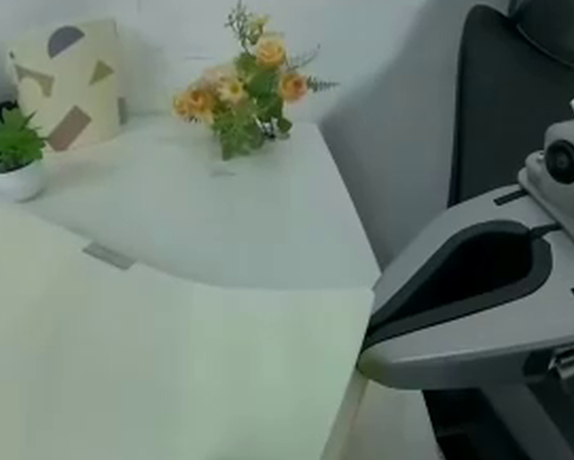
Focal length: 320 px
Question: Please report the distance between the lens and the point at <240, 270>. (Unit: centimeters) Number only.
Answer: 26

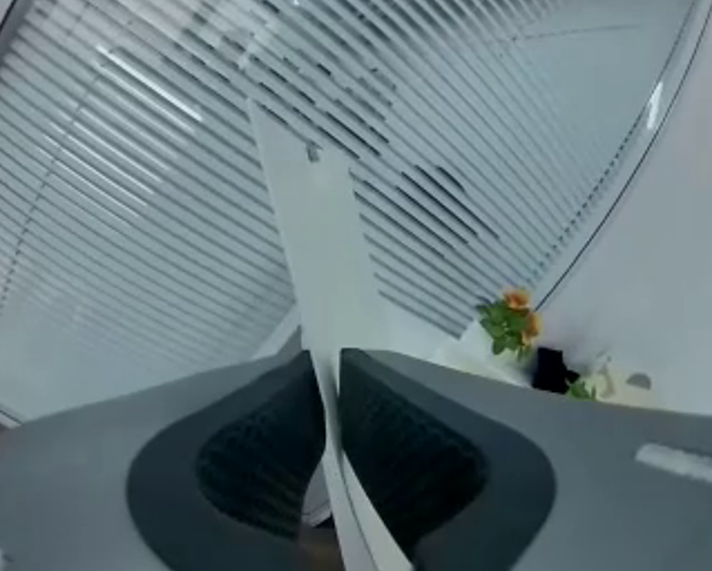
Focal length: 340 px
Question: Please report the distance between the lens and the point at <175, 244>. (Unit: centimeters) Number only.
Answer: 45

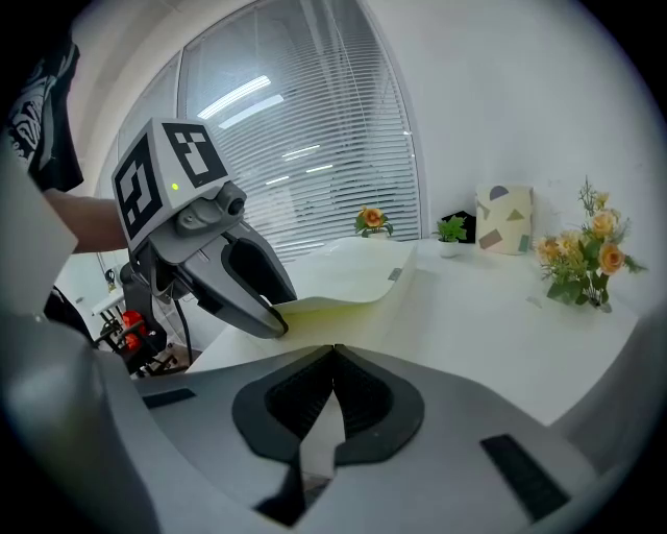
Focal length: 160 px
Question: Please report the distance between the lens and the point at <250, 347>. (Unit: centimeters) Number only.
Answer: 20

